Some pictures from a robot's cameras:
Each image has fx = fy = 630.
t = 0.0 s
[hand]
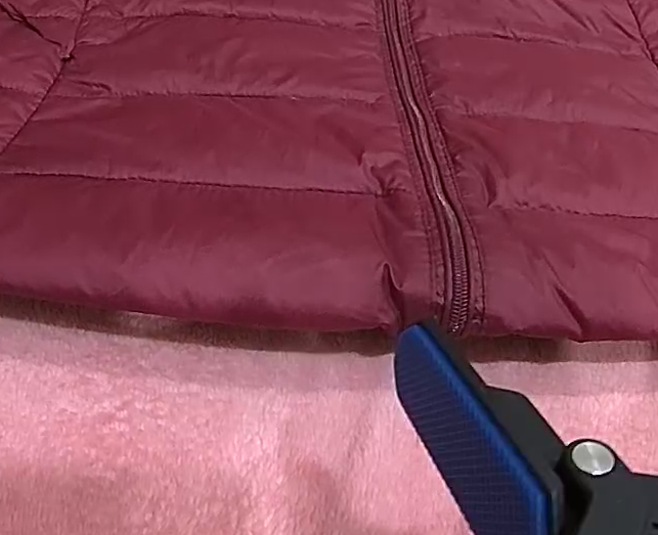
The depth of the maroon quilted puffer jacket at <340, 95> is 28.0 cm.
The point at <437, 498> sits 20.5 cm from the camera.
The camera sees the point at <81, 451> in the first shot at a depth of 19.4 cm.
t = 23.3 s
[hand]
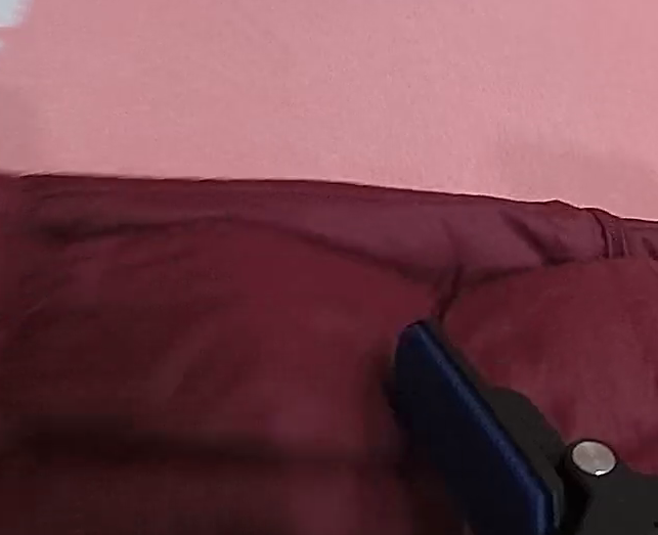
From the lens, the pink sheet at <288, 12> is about 26.6 cm away.
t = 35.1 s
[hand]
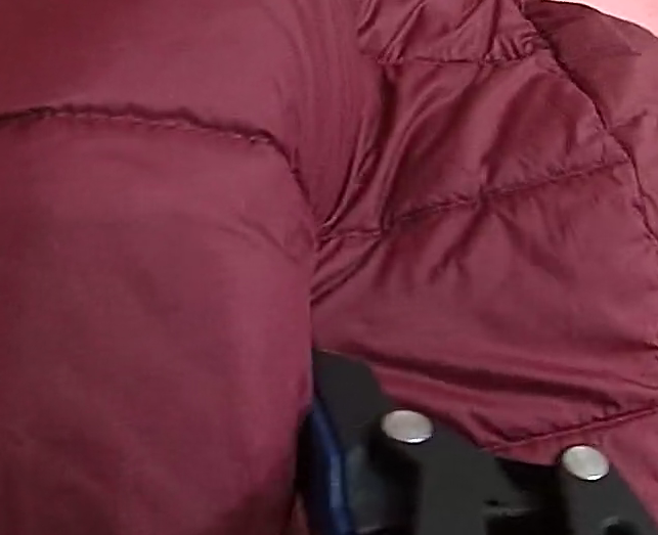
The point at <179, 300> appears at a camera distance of 8.0 cm.
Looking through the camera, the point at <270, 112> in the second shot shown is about 22.5 cm away.
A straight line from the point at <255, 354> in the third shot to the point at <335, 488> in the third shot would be 2.2 cm long.
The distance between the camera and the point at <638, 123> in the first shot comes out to 29.8 cm.
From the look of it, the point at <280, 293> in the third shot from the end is 20.0 cm from the camera.
